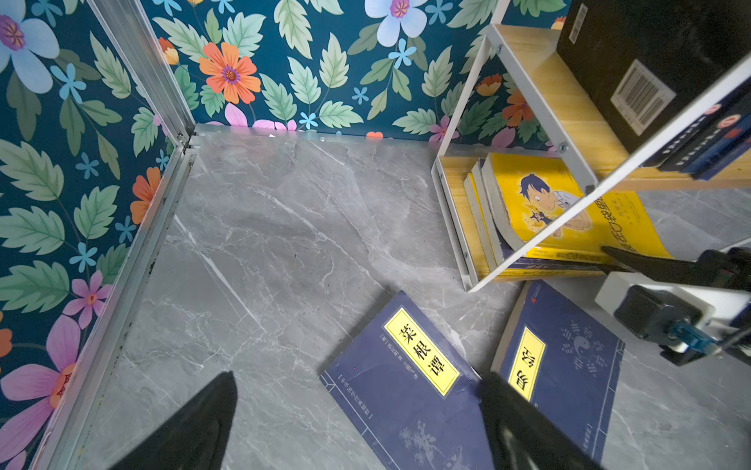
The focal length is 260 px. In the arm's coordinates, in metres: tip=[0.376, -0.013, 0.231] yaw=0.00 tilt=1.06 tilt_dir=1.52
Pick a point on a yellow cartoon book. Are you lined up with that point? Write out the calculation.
Yellow cartoon book: at (540, 204)
Going straight down, the gripper lands at: (337, 415)
Offset right in the image ~ 0.243 m
Offset up in the image ~ 0.205 m
Image right, in the arm's axes = (cos(yaw), sin(yaw)) = (cos(0.00), sin(0.00)) = (1.000, 0.000)
Image up, in the arm's axes = (-sin(yaw), cos(yaw)) = (0.000, 1.000)
Move = offset right * image right + offset up * image up = 0.243 * (1.000, 0.000) + 0.205 * (0.000, 1.000) = (0.243, 0.205) m
Goal = tip + move = (0.376, -0.013) + (0.243, 0.205) = (0.619, 0.192) m
Distance to move = sqrt(0.243**2 + 0.205**2) = 0.318 m
Lined up (within 0.02 m)? 0.318 >= 0.02, so no
